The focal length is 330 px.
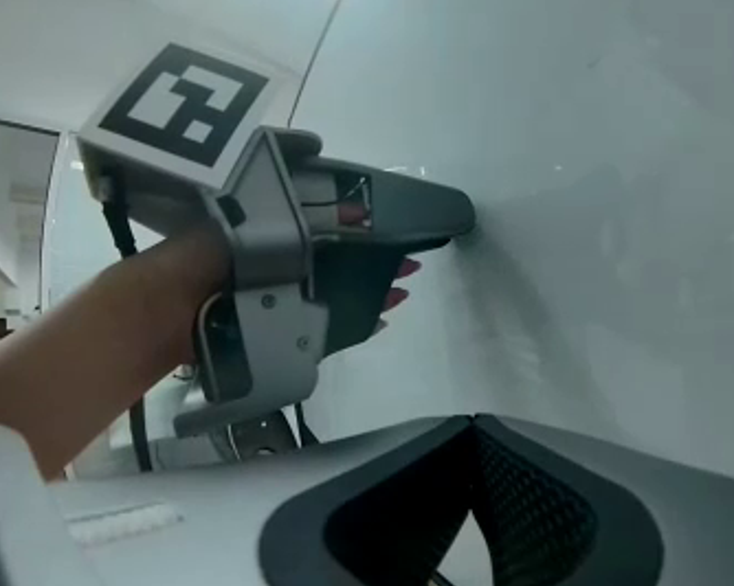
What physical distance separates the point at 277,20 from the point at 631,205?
2.968 m

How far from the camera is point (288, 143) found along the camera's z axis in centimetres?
12.5

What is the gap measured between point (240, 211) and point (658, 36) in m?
0.176

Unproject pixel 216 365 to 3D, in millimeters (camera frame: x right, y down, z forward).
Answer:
(-58, 28, 130)

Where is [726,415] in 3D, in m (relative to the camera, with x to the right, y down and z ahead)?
(0.122, 0.051, 0.072)

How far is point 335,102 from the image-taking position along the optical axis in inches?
19.16

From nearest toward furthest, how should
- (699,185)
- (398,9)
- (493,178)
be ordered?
(699,185)
(493,178)
(398,9)

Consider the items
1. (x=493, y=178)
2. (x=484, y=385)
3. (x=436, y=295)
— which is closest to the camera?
(x=493, y=178)

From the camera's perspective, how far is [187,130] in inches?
4.29

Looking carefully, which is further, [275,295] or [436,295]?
[436,295]

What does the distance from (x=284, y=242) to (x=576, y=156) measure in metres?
0.131

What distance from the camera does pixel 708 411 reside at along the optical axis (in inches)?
3.07

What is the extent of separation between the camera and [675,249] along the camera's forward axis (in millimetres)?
87

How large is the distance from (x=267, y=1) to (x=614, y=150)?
2.851 m

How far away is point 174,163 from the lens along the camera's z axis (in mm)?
106

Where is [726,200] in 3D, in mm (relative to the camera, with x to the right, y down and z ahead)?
(118, -29, 66)

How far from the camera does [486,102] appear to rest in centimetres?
17.6

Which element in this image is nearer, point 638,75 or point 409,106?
point 638,75

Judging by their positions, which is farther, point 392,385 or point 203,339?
point 392,385

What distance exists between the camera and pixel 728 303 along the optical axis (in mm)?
70

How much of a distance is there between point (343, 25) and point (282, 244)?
55.0 cm

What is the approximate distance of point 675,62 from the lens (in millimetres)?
71

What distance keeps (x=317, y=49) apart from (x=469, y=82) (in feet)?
2.060
